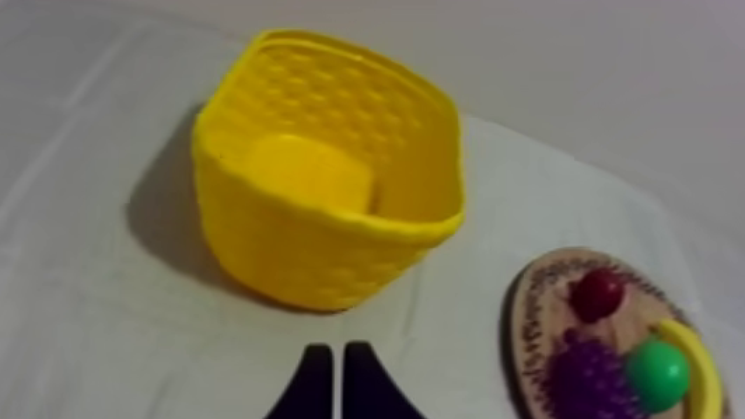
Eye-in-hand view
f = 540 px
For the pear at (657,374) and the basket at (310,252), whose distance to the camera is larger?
The pear
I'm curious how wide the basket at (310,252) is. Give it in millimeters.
Approximately 183 millimeters
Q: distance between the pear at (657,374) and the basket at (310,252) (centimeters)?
Approximately 33.9 centimeters
